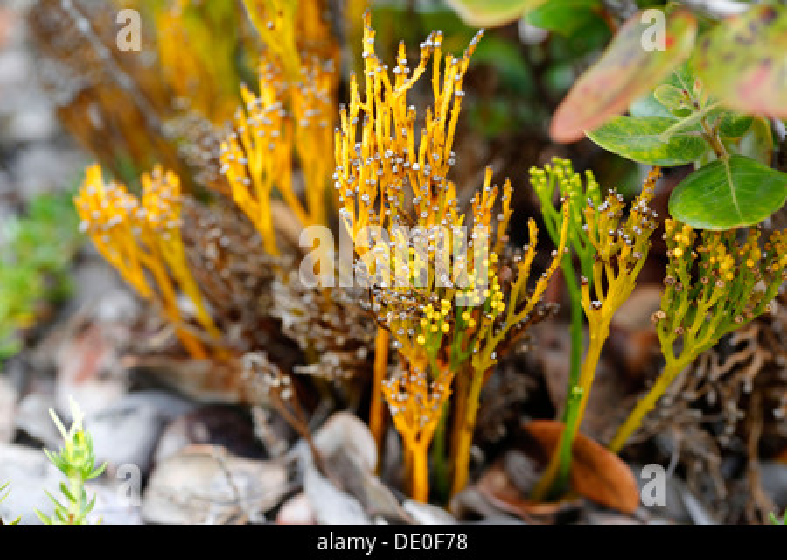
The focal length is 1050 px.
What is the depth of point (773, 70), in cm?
30.3
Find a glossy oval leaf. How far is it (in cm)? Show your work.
Pixel: (623, 74)
Edge pixels: (551, 135), (689, 14)
Span in the image = sqrt((689 - 551)^2 + (135 - 14)^2) = 184 px
Real span: about 5.5 cm
Distance = focal length * real span / span in the image = 1050 * 5.5 / 184 = 31.4 cm
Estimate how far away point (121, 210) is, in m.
0.423
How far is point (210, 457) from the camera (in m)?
0.437
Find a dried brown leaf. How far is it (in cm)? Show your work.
Pixel: (591, 468)
Edge pixels: (534, 420), (637, 506)
Span in the image = sqrt((637 - 534)^2 + (506 - 420)^2) = 134 px
Real span: about 5.2 cm
Distance = focal length * real span / span in the image = 1050 * 5.2 / 134 = 40.7 cm
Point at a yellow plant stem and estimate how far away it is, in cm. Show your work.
Pixel: (585, 387)
Edge pixels: (541, 499), (611, 315)
Span in the image = sqrt((611 - 541)^2 + (499 - 315)^2) = 197 px
Real span: about 7.1 cm
Distance = focal length * real span / span in the image = 1050 * 7.1 / 197 = 37.8 cm
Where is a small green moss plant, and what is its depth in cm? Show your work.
Pixel: (74, 473)
Edge pixels: (70, 524), (76, 403)
Span in the image = sqrt((76 - 70)^2 + (524 - 403)^2) = 121 px
Real span: about 4.3 cm
Distance = focal length * real span / span in the image = 1050 * 4.3 / 121 = 37.3 cm
